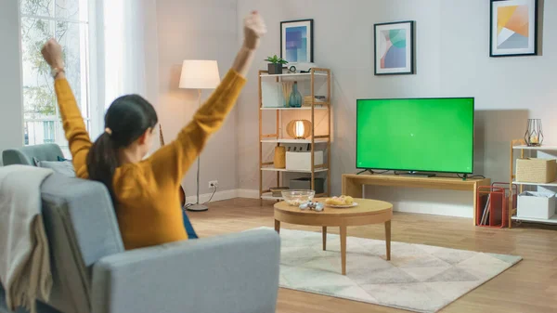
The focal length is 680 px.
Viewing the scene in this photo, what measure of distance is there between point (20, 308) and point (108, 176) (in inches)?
25.3

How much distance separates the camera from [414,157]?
647 cm

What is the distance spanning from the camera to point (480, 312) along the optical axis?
3412 mm

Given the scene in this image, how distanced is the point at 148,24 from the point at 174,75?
70 cm

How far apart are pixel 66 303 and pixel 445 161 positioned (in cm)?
473

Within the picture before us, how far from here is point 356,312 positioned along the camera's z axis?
3451 millimetres

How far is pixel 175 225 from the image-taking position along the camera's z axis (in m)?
2.13

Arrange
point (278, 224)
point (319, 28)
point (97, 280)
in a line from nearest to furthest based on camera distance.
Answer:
point (97, 280), point (278, 224), point (319, 28)

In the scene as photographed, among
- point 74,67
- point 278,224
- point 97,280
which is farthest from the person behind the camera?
point 74,67

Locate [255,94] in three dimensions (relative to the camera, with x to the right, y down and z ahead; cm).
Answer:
(-26, -71, 775)

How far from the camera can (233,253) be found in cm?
220

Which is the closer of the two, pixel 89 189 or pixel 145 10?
pixel 89 189

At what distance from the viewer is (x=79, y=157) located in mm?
2244

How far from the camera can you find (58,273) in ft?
6.86

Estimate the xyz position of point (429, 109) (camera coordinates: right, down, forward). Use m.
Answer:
(1.41, -0.44, 6.34)

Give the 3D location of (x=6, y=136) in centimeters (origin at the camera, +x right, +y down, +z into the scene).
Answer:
(-200, -15, 498)

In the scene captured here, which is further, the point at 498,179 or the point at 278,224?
the point at 498,179

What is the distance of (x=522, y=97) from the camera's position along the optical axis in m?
6.05

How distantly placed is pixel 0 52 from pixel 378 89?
363 cm

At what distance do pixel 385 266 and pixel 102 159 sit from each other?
2733 millimetres

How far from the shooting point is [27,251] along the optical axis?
6.63 ft

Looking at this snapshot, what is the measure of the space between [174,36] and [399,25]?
231 centimetres
